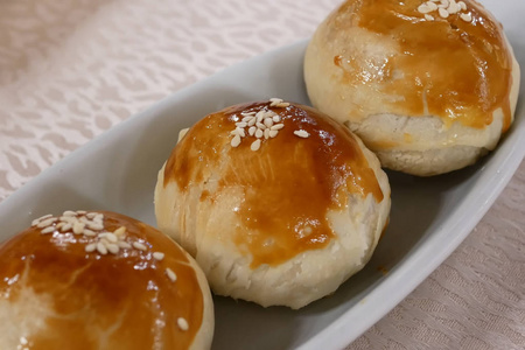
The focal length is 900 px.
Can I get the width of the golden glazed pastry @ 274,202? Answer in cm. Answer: My estimate is 5.4 cm.
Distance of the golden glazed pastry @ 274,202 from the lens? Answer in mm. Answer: The golden glazed pastry @ 274,202 sits about 208 mm away.
